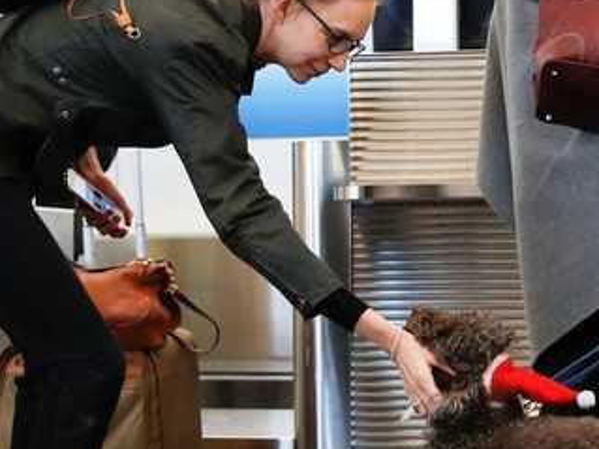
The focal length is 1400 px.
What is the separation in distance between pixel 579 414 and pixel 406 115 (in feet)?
3.77

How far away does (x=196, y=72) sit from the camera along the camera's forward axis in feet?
7.16

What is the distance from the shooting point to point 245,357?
6027 mm

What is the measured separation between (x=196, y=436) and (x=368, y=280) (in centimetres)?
57

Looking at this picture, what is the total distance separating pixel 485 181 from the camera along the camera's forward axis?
98.3 inches

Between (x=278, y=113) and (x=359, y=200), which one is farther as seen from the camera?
(x=278, y=113)

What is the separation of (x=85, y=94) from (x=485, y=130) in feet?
2.31

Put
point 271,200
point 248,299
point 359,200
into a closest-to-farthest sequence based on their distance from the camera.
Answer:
point 271,200, point 359,200, point 248,299

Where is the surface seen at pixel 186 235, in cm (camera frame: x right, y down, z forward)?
(-50, 5, 632)

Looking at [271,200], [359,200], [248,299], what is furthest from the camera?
[248,299]

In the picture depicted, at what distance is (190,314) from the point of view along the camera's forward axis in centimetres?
597

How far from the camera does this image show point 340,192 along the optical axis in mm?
3281

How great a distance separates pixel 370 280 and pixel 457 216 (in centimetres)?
26

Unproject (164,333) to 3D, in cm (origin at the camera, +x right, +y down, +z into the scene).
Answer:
(-32, 26, 332)

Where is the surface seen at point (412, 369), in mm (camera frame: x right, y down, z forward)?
(161, 207, 1993)

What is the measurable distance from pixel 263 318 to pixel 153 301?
276 cm

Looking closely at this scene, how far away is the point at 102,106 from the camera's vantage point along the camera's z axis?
2.28 metres

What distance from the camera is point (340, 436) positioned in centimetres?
337

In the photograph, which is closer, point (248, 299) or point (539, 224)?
point (539, 224)

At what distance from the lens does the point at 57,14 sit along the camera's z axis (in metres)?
2.32

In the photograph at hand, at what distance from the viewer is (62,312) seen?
2415 millimetres

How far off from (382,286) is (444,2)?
2.36 ft
